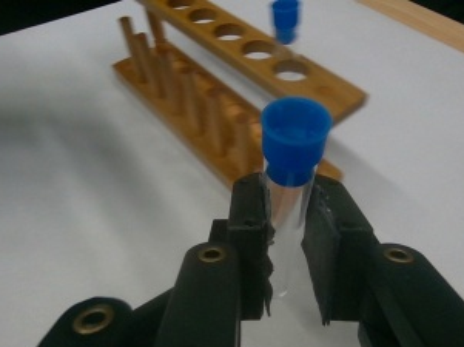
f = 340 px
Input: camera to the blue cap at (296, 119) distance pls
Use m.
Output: It's about 0.064 meters away.
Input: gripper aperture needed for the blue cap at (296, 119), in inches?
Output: Something like 0.5 inches.
